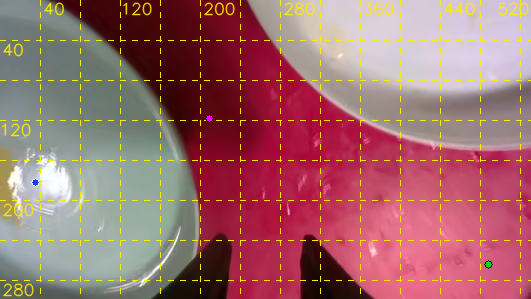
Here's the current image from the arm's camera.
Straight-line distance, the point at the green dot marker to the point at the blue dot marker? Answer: 0.244 meters
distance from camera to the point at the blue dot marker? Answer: 0.146 meters
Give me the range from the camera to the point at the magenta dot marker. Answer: 0.126 meters
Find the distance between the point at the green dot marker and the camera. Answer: 0.136 meters
